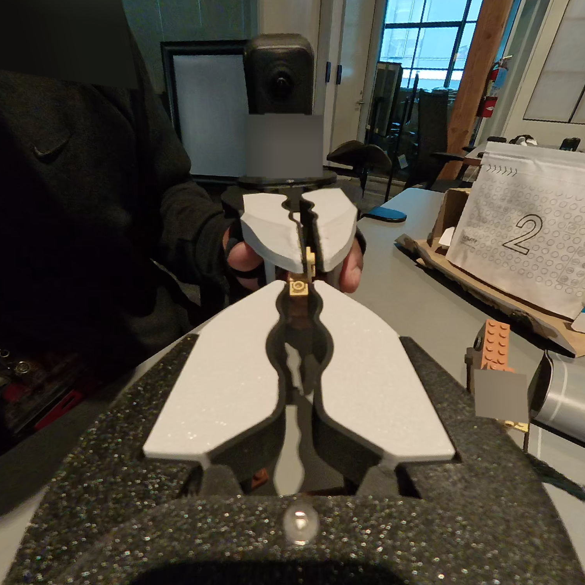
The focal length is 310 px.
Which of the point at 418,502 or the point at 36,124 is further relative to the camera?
the point at 36,124

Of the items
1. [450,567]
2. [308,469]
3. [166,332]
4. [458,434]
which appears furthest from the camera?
[166,332]

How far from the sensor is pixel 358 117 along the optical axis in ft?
13.066

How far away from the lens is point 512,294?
0.334 metres

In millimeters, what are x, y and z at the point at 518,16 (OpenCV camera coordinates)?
(3158, -3824, 4478)

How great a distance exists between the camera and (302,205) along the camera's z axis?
0.635 ft

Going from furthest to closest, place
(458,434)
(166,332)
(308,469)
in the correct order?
(166,332)
(308,469)
(458,434)

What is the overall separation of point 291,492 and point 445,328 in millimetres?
208

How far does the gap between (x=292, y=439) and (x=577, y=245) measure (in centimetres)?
31.8

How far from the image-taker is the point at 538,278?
1.038 ft

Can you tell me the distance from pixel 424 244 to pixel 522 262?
0.486 feet

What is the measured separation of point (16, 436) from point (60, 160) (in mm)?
211

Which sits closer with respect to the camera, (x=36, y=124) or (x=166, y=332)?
(x=36, y=124)

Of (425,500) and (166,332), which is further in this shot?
(166,332)

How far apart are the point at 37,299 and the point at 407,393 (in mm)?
288

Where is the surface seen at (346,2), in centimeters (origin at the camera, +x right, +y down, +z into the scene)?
(50.3, -261.0, 296.6)

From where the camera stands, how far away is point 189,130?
32.71 inches

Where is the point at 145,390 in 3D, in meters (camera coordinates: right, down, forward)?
(-0.036, 0.024, 0.076)

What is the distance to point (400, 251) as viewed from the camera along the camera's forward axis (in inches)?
17.34

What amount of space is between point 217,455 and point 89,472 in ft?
0.078

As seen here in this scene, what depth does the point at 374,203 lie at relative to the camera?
3.242m

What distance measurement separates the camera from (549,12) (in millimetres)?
5089

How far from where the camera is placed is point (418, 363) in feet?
0.276
